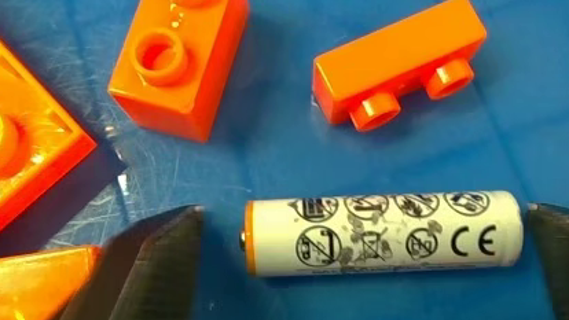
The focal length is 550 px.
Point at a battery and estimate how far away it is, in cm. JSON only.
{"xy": [430, 230], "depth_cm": 9.7}
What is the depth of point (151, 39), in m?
0.096
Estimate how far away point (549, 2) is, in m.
0.124
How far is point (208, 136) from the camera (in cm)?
11.2
